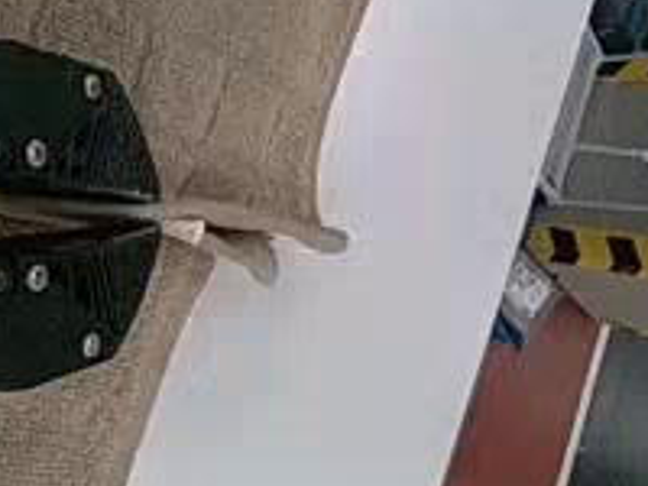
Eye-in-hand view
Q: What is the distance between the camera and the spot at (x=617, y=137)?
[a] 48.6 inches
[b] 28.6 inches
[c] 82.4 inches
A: c
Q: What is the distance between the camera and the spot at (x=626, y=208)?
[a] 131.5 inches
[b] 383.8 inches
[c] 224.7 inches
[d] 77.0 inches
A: d
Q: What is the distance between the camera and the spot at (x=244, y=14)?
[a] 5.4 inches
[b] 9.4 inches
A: b
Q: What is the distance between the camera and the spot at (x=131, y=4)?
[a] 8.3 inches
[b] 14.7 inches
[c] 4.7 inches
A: a
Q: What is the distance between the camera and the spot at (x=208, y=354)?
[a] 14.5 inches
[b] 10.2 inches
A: b
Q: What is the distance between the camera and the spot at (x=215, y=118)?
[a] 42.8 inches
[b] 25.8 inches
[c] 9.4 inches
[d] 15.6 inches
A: c
